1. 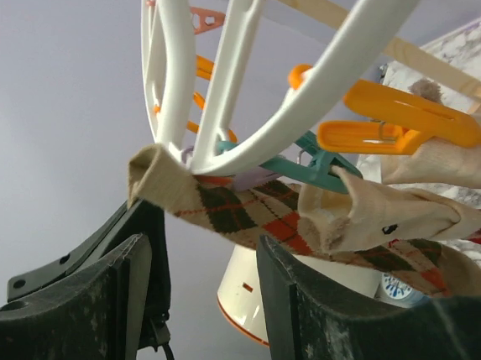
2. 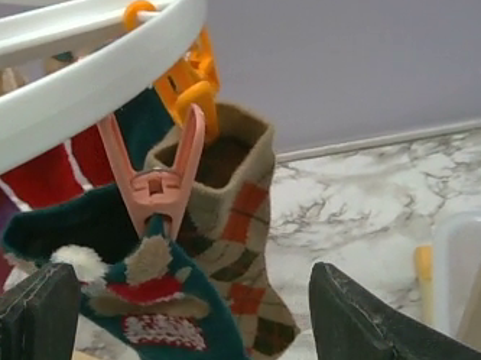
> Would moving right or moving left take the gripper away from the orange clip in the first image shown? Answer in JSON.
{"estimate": "left"}
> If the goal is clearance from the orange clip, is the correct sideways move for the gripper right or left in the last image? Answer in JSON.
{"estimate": "right"}
